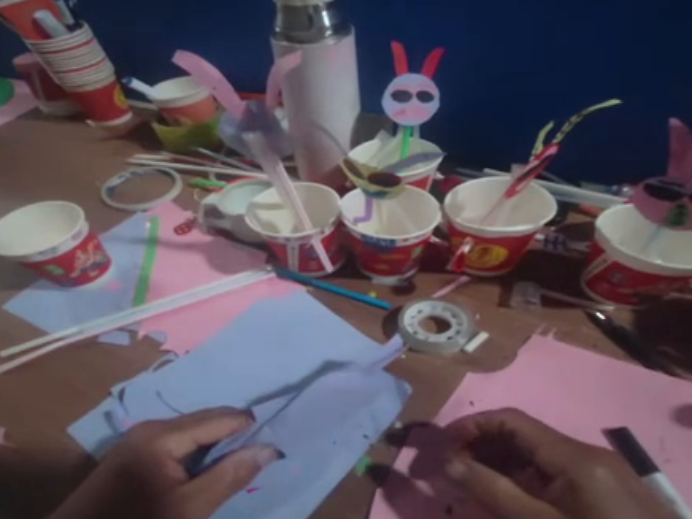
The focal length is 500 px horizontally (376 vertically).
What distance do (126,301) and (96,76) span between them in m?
0.395

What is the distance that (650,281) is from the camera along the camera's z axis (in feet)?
1.102

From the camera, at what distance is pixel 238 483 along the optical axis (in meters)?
0.255

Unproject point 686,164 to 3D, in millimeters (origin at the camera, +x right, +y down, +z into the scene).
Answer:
(177, -66, 263)

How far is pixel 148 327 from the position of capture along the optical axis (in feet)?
1.284

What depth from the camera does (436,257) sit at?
420mm

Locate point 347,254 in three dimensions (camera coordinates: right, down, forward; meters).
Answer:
(0.001, -0.007, 0.414)

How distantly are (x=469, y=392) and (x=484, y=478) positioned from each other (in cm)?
10.1

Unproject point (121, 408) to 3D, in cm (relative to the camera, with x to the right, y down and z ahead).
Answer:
(-15.3, 13.4, 34.1)

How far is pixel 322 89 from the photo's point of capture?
0.390 meters

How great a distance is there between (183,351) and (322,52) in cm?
31.7

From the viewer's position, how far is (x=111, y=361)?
37.2 cm

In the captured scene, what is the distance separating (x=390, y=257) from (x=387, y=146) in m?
0.139

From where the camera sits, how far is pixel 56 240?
0.366 m

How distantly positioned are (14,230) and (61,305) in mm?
93

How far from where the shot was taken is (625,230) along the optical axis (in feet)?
1.082

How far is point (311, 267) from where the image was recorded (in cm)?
39.9

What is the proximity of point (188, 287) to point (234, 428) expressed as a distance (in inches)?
7.49
